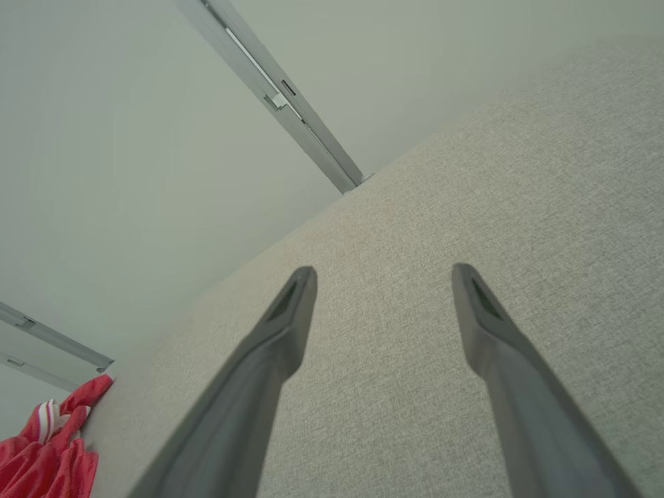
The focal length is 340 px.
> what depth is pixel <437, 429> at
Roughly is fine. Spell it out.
nineteen centimetres
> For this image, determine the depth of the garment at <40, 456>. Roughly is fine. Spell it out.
forty-one centimetres
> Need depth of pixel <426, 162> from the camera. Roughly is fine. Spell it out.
thirty-seven centimetres
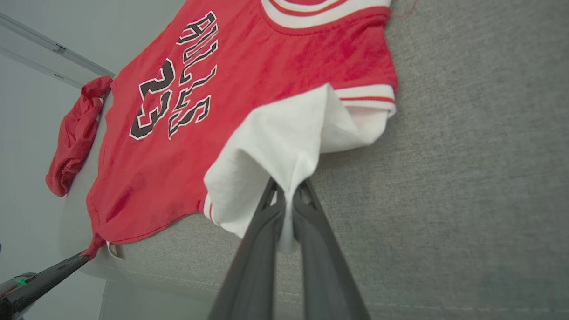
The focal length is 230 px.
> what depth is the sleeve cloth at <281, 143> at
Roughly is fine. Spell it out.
nine centimetres
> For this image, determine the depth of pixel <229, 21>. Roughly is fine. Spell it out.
twenty-two centimetres
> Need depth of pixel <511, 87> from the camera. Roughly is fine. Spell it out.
nine centimetres
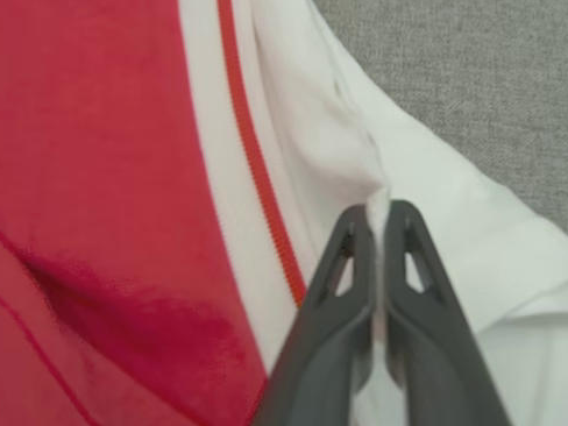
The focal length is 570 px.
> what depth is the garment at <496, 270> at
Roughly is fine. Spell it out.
eleven centimetres
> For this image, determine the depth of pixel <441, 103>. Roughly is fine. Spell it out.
fourteen centimetres
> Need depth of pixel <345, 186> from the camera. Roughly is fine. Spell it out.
eleven centimetres
